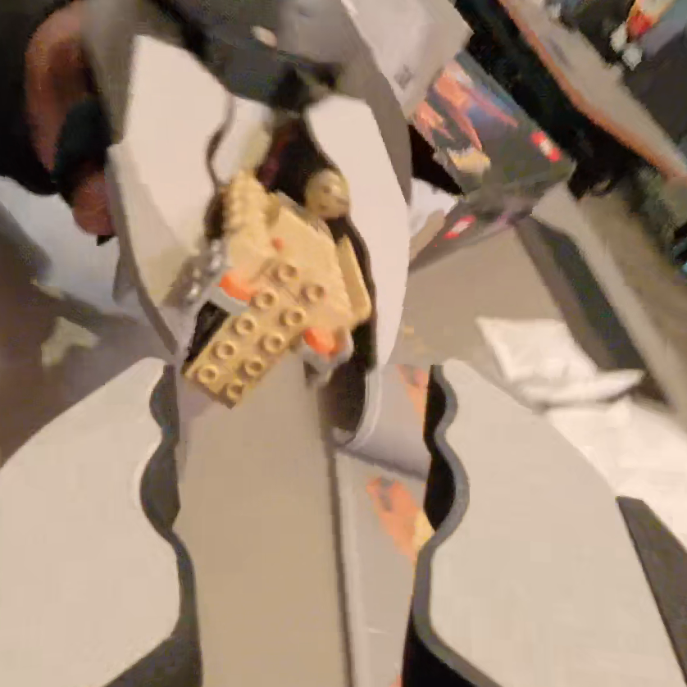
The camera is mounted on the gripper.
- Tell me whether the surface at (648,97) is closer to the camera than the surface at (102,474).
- no
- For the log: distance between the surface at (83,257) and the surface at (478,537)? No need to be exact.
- 0.27 metres
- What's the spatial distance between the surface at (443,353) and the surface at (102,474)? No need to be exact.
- 0.35 metres
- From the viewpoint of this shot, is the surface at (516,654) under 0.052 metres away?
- no
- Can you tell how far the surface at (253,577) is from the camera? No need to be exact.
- 0.25 metres
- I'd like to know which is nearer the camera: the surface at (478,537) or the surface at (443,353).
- the surface at (478,537)
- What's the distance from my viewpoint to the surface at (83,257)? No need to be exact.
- 0.31 metres
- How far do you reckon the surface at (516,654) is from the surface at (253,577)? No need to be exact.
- 0.20 metres
